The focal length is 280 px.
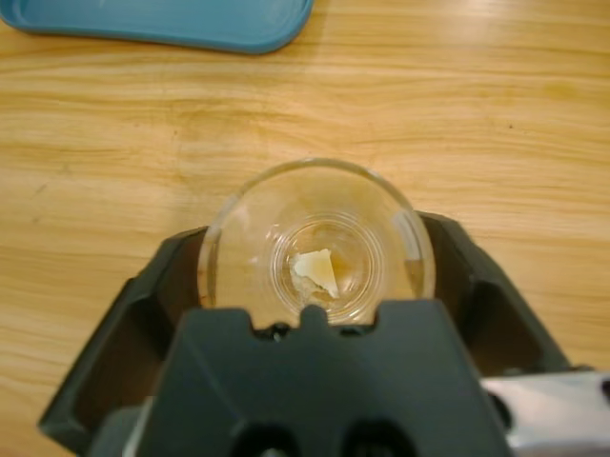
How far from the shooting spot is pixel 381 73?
0.560 feet

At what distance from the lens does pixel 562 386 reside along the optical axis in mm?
46

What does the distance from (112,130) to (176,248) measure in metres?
0.151

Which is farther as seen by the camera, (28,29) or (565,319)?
(28,29)

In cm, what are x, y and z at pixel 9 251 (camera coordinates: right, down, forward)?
(-21.3, 0.3, 19.3)

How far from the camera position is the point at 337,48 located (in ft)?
0.572

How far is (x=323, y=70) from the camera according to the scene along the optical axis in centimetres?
17.5

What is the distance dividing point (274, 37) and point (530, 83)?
15.3cm

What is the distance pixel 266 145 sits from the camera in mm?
177

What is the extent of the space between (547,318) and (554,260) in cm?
3.2

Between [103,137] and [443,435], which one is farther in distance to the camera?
[103,137]

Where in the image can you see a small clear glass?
(319, 249)

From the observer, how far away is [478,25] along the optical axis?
6.52 inches

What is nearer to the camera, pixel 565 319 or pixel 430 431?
pixel 430 431

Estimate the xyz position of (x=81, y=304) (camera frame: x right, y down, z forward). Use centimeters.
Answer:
(-15.2, 3.8, 18.6)

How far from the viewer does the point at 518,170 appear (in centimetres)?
16.0

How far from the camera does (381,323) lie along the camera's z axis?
5.4cm

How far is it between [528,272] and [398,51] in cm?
15.0
